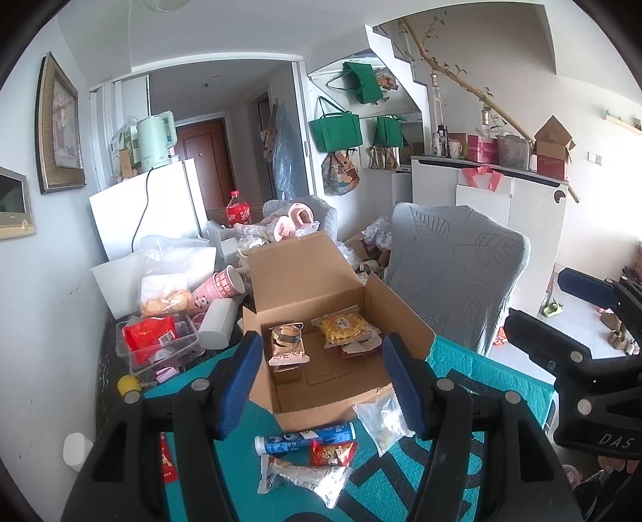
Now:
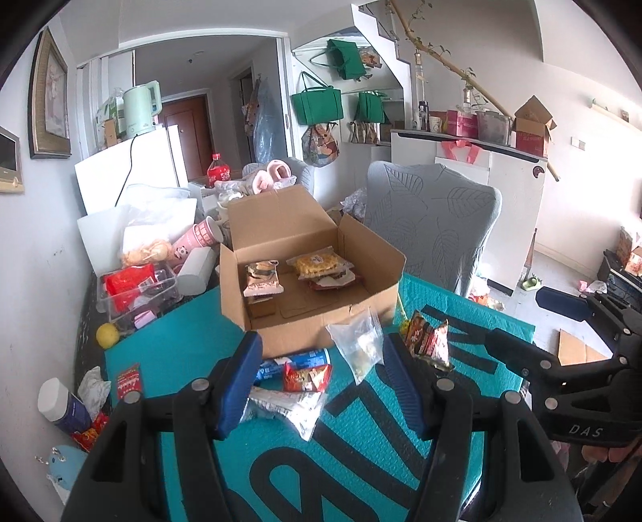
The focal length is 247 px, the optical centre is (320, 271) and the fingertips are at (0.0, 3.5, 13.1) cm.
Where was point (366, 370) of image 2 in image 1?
[389, 444]
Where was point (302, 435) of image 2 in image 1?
[327, 504]
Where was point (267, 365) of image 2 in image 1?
[294, 439]
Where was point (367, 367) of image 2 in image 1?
[391, 441]
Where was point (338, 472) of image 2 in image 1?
out of view
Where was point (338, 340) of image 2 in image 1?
[364, 419]
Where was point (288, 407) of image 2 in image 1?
[315, 482]
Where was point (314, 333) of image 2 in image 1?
[341, 412]
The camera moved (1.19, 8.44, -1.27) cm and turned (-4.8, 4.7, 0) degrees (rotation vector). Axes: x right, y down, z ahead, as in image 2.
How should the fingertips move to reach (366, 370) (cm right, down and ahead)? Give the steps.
In image 1: (389, 444)
Lens distortion: too large to triangulate
Depth: about 31.6 cm
Right of the camera: about 6.3 cm
Down from the camera: about 13.6 cm
From the fingertips = (right, down, depth) - fingertips = (6.3, 13.6, 31.6) - (0.0, 3.5, 13.1) = (6.3, 10.1, 18.5) cm
Between the fingers? no
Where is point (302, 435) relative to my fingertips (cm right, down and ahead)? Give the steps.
In image 1: (327, 504)
Lens distortion: too large to triangulate
Depth: about 24.0 cm
Right of the camera: about -2.1 cm
Down from the camera: about 19.0 cm
From the fingertips = (right, down, depth) - fingertips = (-2.1, 19.0, 24.0) - (0.0, 3.5, 13.1) = (-2.1, 15.5, 10.9) cm
Between the fingers? no
